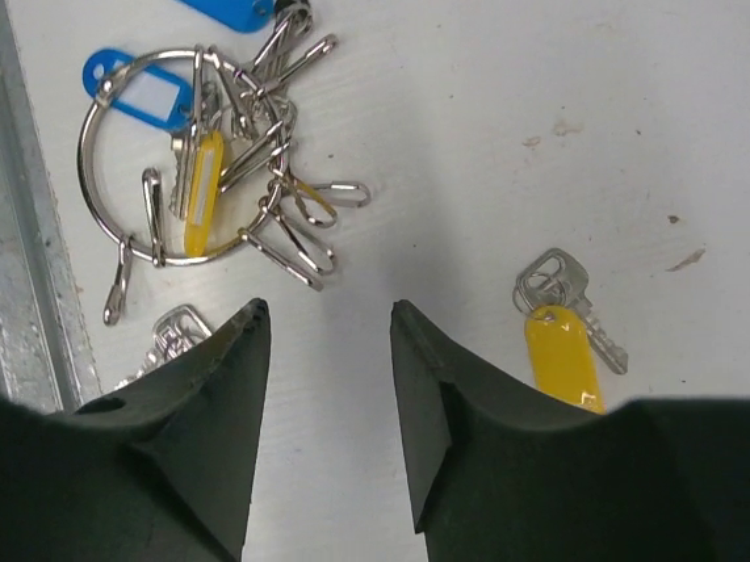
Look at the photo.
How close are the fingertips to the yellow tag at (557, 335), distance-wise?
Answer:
8.9cm
